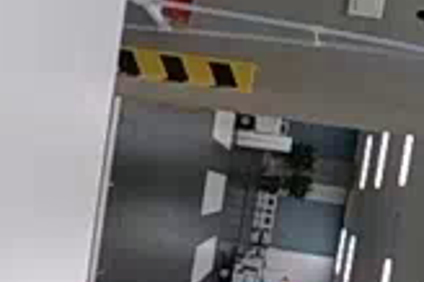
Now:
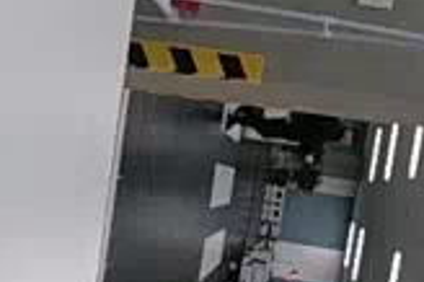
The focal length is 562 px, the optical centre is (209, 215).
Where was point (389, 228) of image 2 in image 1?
[379, 236]
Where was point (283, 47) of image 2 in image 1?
[274, 56]
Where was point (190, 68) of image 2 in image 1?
[180, 76]
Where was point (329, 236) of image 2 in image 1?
[320, 243]
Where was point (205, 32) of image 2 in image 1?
[195, 40]
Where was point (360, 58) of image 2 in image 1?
[351, 67]
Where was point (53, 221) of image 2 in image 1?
[41, 231]
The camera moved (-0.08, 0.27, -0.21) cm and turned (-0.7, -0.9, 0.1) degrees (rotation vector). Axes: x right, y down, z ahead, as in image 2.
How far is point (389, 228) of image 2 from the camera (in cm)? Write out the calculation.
In image 1: (379, 236)
Lens distortion: small
With the camera's turn undone = (379, 236) rotated by (0.7, 0.9, -0.1) degrees = (389, 229)
Shift in y = 229 - 228 = 1 px, too small to triangulate
Depth: about 942.6 cm
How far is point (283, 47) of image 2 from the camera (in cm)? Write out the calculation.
In image 1: (274, 56)
Lens distortion: small
With the camera's turn undone = (274, 56) rotated by (0.7, 0.9, -0.1) degrees = (283, 48)
Shift in y = 48 - 47 = 1 px, too small to triangulate
Depth: about 203.7 cm
